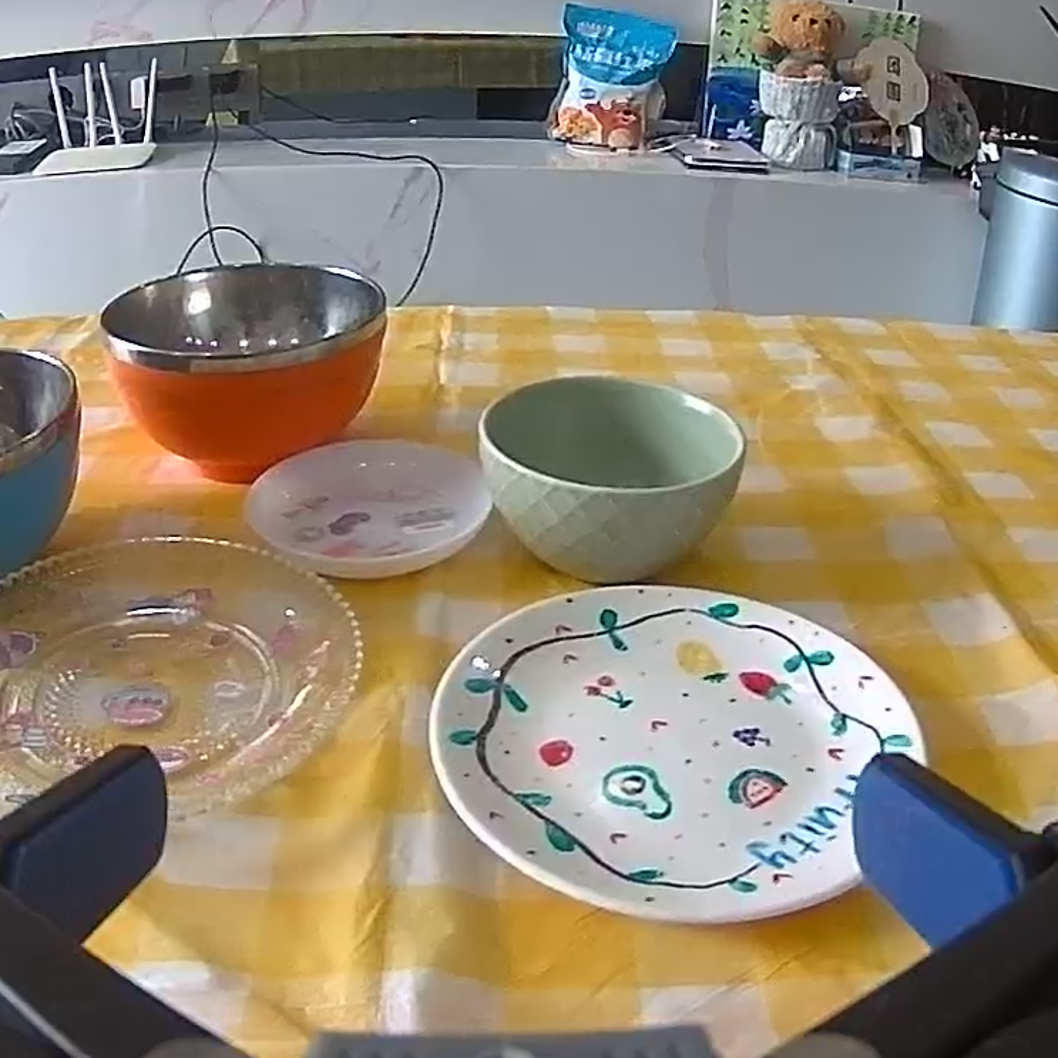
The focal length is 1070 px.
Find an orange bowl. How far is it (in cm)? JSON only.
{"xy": [241, 370], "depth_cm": 41.8}
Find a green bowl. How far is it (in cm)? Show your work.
Location: (588, 491)
Endpoints: (486, 479), (739, 479)
Apparent size = 739 - 486 = 253 px
True size ≈ 9.1 cm
Distance = focal length × true size / apparent size = 1070 × 9.1 / 253 = 38.5 cm
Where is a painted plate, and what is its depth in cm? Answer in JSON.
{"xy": [201, 652], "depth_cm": 35.9}
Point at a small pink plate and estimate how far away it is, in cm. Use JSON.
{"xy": [359, 504], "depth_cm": 45.0}
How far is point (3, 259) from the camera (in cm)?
164.7
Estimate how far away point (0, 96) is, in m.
1.76
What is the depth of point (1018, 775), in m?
0.31
